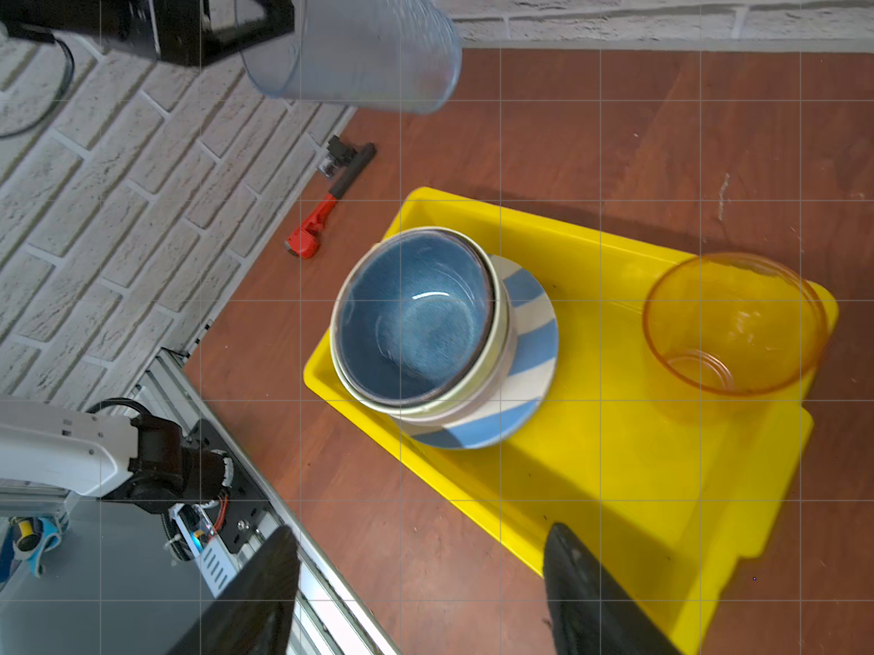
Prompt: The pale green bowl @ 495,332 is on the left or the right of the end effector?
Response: right

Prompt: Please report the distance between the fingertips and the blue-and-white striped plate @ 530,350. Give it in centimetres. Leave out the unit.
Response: 29.4

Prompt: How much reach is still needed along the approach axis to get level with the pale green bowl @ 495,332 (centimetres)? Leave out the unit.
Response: 18.6

